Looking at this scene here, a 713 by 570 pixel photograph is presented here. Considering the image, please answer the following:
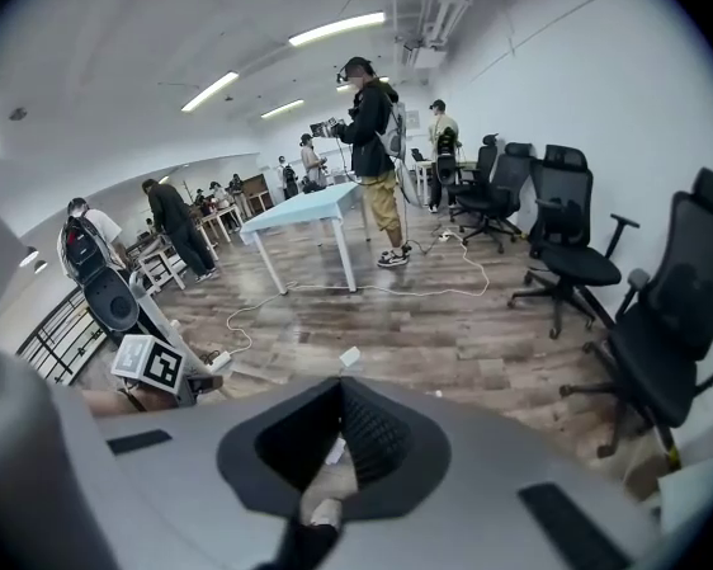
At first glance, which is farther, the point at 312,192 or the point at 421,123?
the point at 421,123

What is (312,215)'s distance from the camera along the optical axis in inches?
47.68

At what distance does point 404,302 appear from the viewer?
140.4cm

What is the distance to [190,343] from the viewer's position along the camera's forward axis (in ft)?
4.50

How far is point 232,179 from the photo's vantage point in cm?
456.5

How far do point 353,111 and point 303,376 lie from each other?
1.83 metres

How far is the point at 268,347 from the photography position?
4.126ft

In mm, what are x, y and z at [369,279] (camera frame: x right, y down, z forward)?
(121, -45, 1721)

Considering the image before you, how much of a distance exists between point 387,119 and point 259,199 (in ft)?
18.67

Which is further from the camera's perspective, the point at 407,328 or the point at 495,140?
the point at 495,140

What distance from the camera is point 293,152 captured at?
4.86 meters

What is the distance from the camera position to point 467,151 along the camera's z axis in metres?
2.75

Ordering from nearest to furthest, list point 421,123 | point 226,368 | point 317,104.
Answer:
point 226,368
point 317,104
point 421,123

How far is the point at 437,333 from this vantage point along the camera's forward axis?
1.13 metres

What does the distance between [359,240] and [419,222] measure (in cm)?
93.3

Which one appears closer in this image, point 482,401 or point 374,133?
point 482,401

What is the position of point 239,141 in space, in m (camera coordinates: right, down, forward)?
(-3.145, -3.935, 3.935)

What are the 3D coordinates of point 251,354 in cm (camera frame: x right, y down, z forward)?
(-74.2, 50.4, 121.4)

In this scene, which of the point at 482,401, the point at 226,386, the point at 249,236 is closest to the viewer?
the point at 482,401

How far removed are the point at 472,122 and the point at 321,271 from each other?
3.39 m

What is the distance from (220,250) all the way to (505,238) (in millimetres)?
4985

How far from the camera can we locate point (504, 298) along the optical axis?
123.0 centimetres

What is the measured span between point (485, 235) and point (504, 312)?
1.30m
